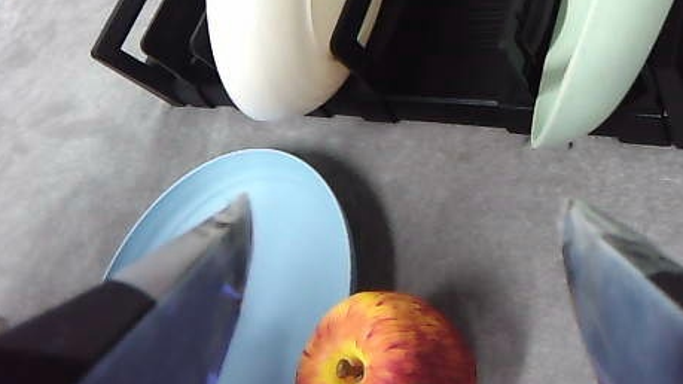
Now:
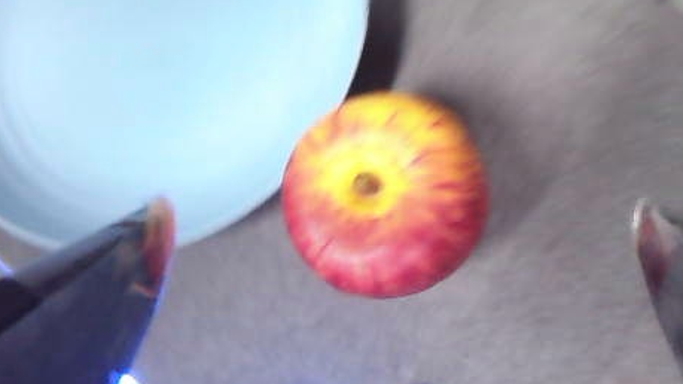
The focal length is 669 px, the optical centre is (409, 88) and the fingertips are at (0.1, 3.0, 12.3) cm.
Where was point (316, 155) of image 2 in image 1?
[309, 360]
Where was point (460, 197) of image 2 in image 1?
[409, 352]
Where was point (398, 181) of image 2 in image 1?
[363, 355]
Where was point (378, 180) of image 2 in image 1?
[350, 361]
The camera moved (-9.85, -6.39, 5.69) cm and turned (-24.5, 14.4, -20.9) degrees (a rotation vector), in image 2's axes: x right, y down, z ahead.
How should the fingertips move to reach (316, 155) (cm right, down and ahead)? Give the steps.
Same point in image 1: (309, 360)
Lens distortion: small
With the camera's turn undone = (309, 360) rotated by (24.5, -14.4, 20.9) degrees = (98, -11)
Disparity in x = 98 - 316 = -218 px
Pixels from centre = 98 - 409 = -311 px
Depth = (focal length * move right - pixels from centre * move ahead) / disparity = (669 * (-9.85) - (-311) * 5.69) / (-218) = (-6589.65 - (-1769.59)) / (-218) = -4820.06 / (-218) = 22.1 cm
Right of the camera = (x - centre x) * depth / focal length = (316 - 409) * 22.1 / 669 = -3.1 cm
Down from the camera = (y - centre y) * depth / focal length = (155 - 88) * 22.1 / 669 = 2.2 cm
Offset = (right, down, depth) - fingertips = (-3.1, 2.2, 22.1) - (0.1, 3.0, 12.3) = (-3.2, -0.8, 9.8) cm
Between the fingers? no
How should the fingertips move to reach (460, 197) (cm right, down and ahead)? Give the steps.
Same point in image 1: (409, 352)
Lens distortion: small
With the camera's turn undone = (409, 352) rotated by (24.5, -14.4, 20.9) degrees = (202, 15)
Disparity in x = 202 - 460 = -258 px
Pixels from centre = 202 - 409 = -207 px
Depth = (focal length * move right - pixels from centre * move ahead) / disparity = (669 * (-9.85) - (-207) * 5.69) / (-258) = (-6589.65 - (-1177.83)) / (-258) = -5411.82 / (-258) = 21.0 cm
Right of the camera = (x - centre x) * depth / focal length = (460 - 409) * 21.0 / 669 = 1.6 cm
Down from the camera = (y - centre y) * depth / focal length = (197 - 88) * 21.0 / 669 = 3.4 cm
Offset = (right, down, depth) - fingertips = (1.6, 3.4, 21.0) - (0.1, 3.0, 12.3) = (1.5, 0.4, 8.7) cm
Between the fingers? no
